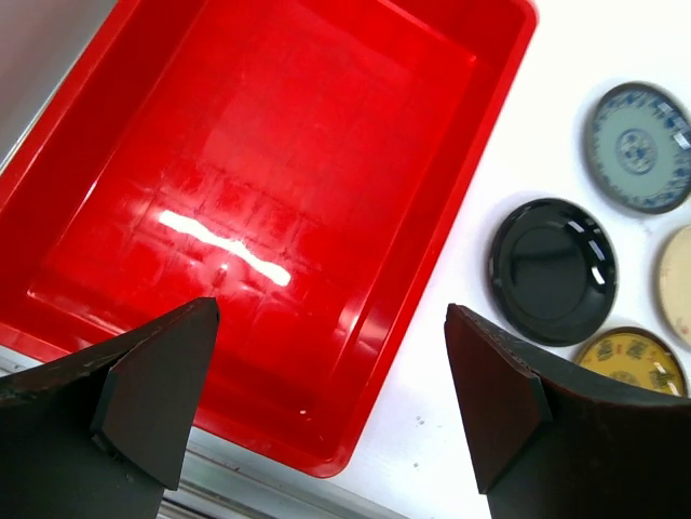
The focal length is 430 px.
- from the fingertips, is the black plate at x=553, y=264 under 16 cm away
- No.
- Find the left/right offset of the red plastic bin at x=265, y=156 relative to the tips of the gripper. I need it in centimeters.
- Left: 6.8 cm.
- How far is the gold-patterned plate at x=629, y=356 laterally from where the fingertips are in centimeters?
- Right: 31.0 cm.
